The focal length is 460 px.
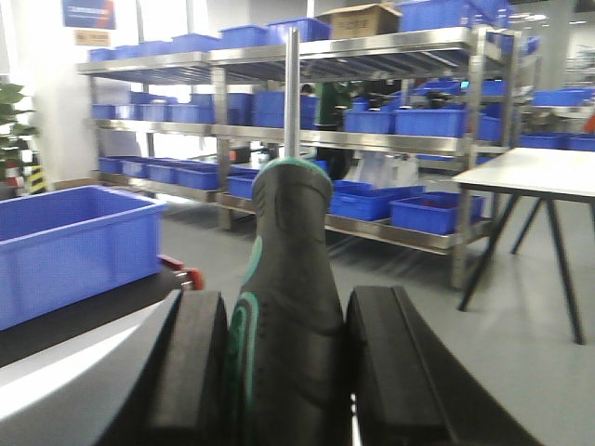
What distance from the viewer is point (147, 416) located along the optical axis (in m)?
0.071

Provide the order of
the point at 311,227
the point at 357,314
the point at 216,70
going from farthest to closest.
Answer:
the point at 216,70, the point at 311,227, the point at 357,314

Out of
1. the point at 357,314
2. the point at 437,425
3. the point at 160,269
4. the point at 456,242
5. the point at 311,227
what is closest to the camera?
the point at 437,425

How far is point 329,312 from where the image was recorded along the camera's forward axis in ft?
0.330

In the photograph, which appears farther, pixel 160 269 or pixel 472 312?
pixel 472 312

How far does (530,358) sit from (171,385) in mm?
2220

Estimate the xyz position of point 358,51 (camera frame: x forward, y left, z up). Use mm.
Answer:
(2476, -385, 820)

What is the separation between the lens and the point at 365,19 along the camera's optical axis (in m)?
2.468

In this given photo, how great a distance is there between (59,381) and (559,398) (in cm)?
171.1

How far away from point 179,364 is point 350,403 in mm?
36

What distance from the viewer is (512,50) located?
2.641 m

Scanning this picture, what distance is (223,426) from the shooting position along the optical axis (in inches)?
3.42

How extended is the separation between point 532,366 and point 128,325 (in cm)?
167.7

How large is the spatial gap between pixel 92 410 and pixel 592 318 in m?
2.677

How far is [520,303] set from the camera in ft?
7.851

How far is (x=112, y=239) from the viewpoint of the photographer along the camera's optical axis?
0.993 m

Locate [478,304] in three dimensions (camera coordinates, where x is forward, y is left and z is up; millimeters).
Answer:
(2395, -993, -523)

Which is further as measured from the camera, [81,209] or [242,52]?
[242,52]

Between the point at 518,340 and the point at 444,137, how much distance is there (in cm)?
100.5

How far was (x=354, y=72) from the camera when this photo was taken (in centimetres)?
328.0

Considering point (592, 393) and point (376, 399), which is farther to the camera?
point (592, 393)

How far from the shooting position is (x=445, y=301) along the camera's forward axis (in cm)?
243.1

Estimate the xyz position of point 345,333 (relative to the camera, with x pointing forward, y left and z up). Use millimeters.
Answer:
(100, -13, -28)
